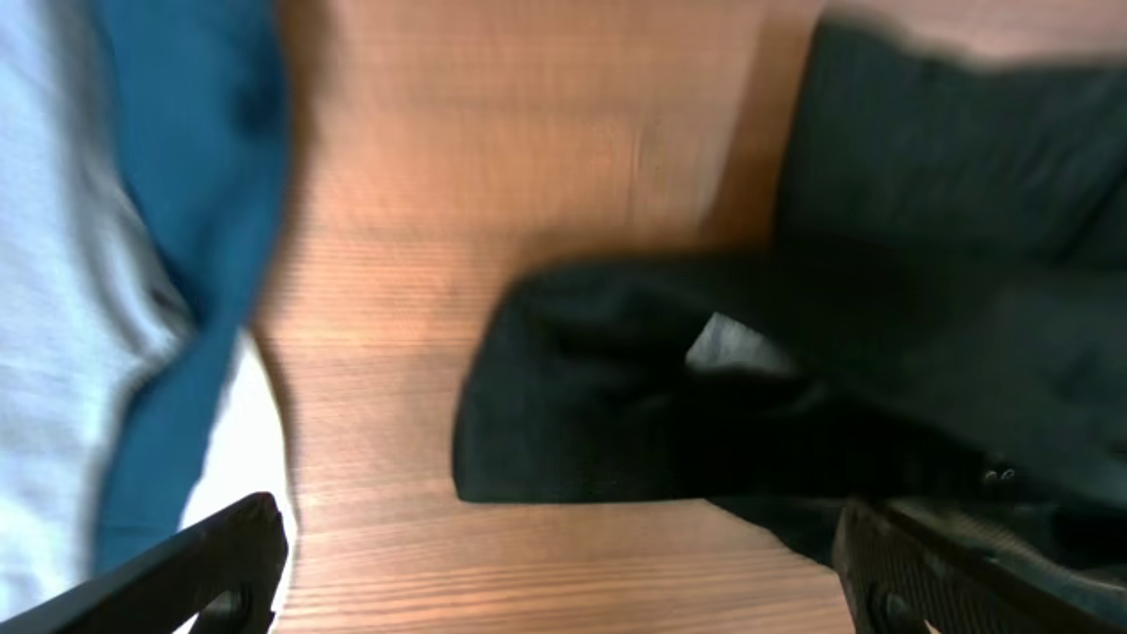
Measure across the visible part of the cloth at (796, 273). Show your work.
Physical span ≈ 24.4 cm
Opposite edges: (788, 544), (803, 79)
Span in the image = √((803 − 788)² + (544 − 79)²) = 465 px
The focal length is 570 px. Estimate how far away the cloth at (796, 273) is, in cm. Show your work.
Depth = focal length × physical span ÷ span in the image = 570 × 24.4 ÷ 465 = 29.9 cm
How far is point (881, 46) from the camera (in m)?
0.252
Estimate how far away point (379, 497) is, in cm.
26.9
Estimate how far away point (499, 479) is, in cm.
27.3
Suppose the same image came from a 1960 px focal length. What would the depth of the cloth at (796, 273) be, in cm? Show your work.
Depth = focal length × physical span ÷ span in the image = 1960 × 24.4 ÷ 465 = 102.8 cm
